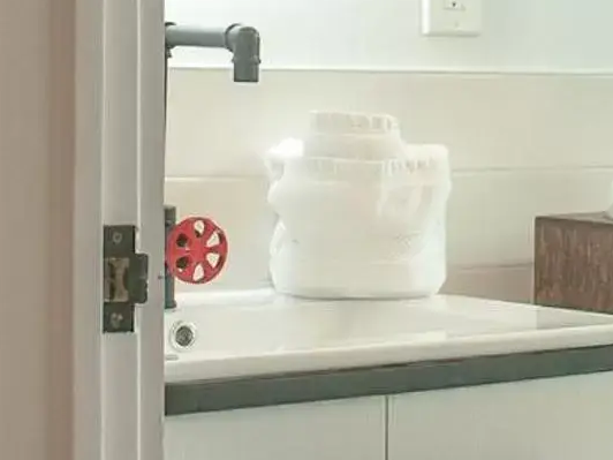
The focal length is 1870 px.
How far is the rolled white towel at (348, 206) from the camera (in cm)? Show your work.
Endpoints: (358, 114), (358, 300)
Physical size ≈ 20.2 cm
Apparent size = 300 − 114 = 186 px
Depth = focal length × physical size ÷ apparent size = 1870 × 20.2 ÷ 186 = 203.1 cm
